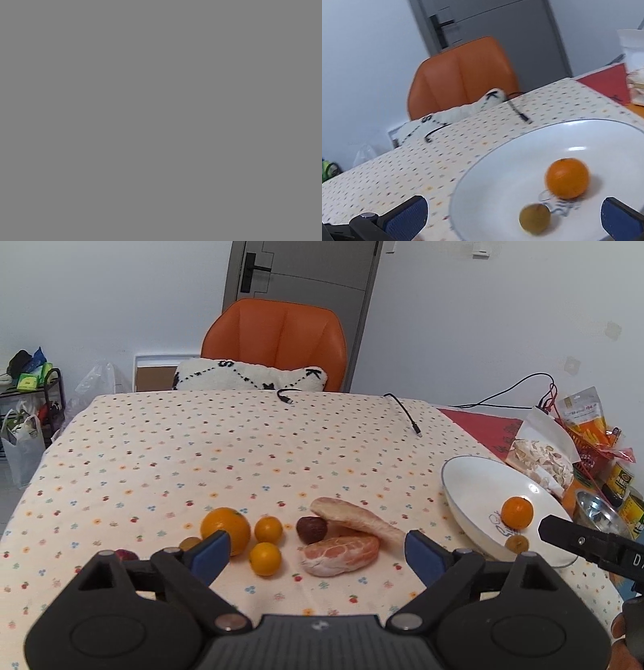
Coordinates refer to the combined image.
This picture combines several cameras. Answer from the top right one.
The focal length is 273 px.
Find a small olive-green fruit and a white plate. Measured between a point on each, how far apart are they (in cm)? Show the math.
Small olive-green fruit: at (535, 218), depth ≈ 22.4 cm
White plate: at (505, 170), depth ≈ 32.0 cm
Gap across the image ≈ 4.0 cm
Depth gap = 32.0 - 22.4 = 9.6 cm
Total distance = √(gap across the image² + depth gap²) = √(4.0² + 9.6²) = 10.4 cm
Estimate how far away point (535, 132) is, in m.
0.34
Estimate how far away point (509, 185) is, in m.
0.30
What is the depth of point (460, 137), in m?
0.53
